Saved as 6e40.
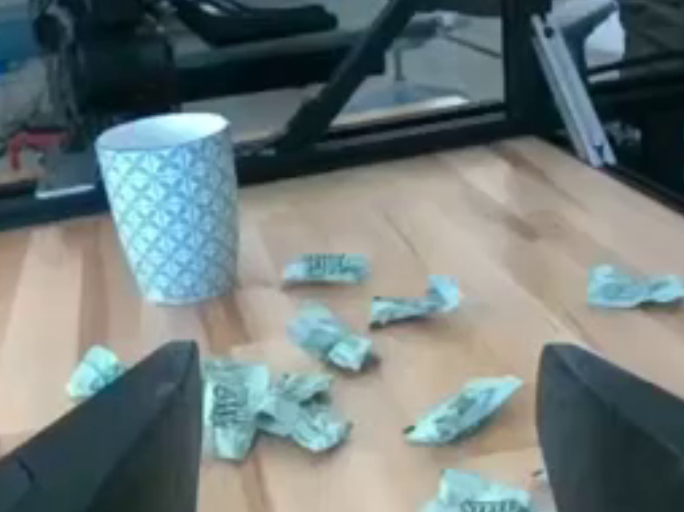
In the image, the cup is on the left.
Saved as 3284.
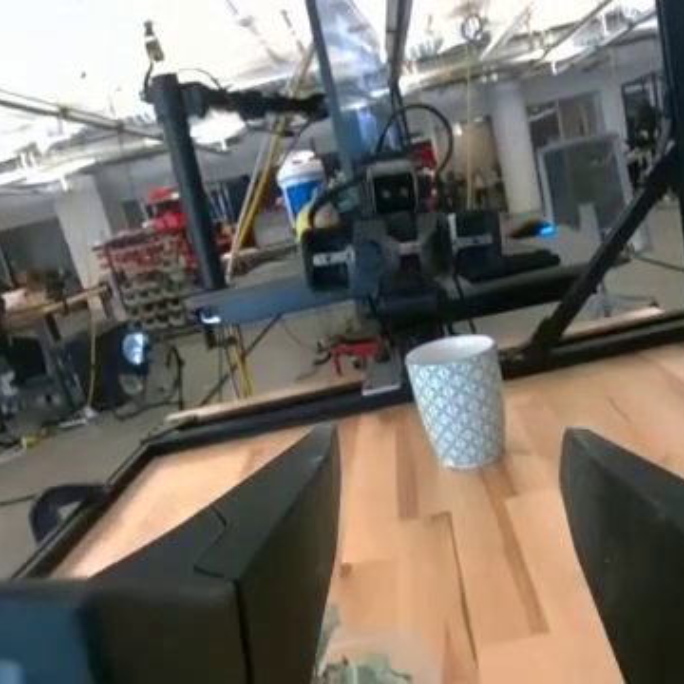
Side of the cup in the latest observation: right.
